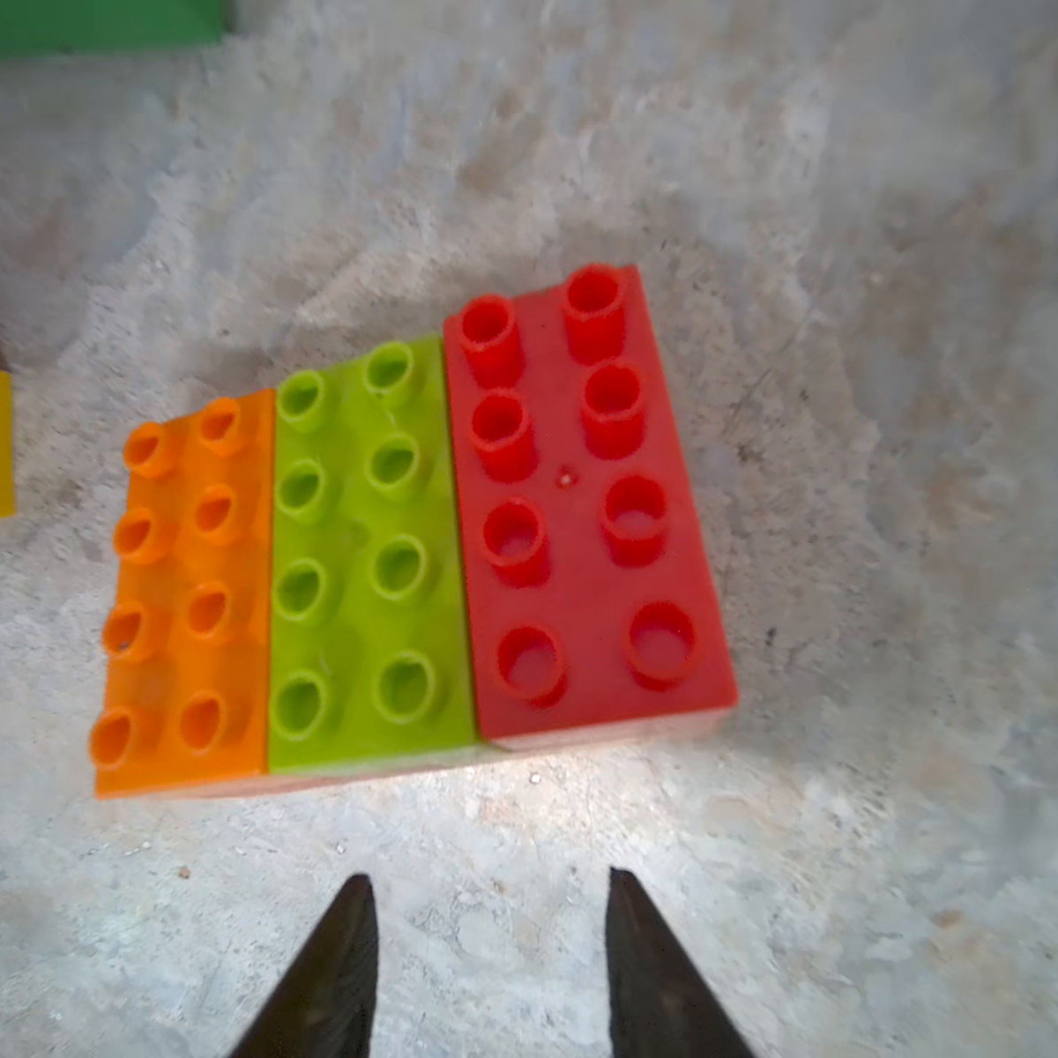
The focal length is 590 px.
The lime brick located at <370, 674> length? -> ~2.4 inches.
